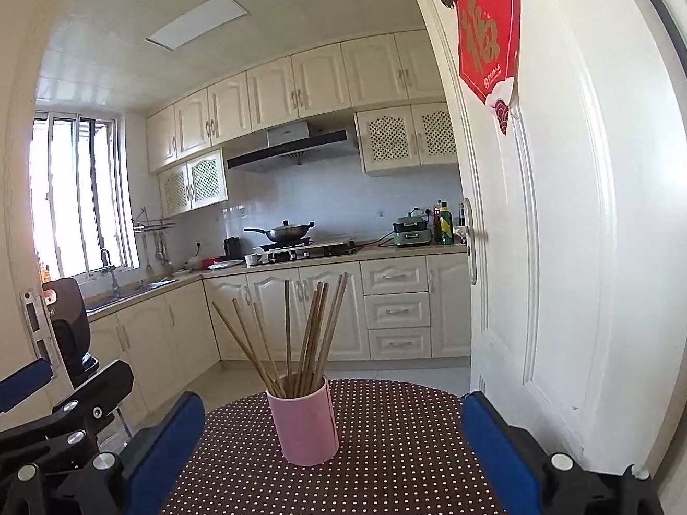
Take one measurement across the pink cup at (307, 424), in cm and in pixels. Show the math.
Real size ≈ 7.6 cm
Edge pixels: (276, 432), (334, 419)
Apparent size = sqrt((334 - 276)^2 + (432 - 419)^2) = 59 px
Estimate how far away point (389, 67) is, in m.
1.659
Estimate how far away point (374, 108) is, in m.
1.851
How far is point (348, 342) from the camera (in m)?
2.118
